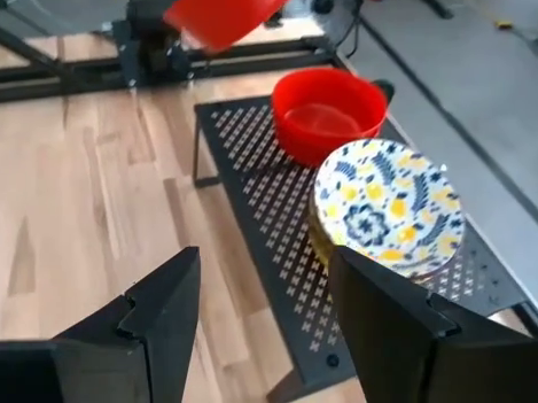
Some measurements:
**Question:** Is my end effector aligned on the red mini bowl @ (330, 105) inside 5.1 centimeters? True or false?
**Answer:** false

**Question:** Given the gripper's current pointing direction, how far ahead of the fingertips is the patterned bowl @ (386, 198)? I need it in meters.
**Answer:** 0.217 meters

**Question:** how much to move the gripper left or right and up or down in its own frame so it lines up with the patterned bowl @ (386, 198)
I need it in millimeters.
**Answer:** right: 125 millimeters, down: 61 millimeters

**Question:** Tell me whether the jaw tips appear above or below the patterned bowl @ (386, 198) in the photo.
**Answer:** below

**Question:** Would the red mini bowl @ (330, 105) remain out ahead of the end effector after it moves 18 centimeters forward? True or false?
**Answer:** true

